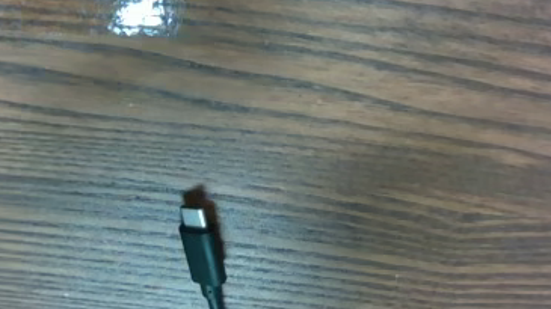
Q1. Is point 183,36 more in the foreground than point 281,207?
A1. Yes

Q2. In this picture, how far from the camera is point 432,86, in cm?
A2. 14.4 cm

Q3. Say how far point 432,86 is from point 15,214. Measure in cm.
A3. 13.1 cm

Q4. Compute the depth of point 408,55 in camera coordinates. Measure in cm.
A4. 14.0 cm

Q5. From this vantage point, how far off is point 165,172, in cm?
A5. 14.5 cm

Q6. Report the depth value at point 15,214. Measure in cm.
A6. 14.5 cm

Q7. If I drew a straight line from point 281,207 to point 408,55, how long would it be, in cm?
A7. 5.7 cm

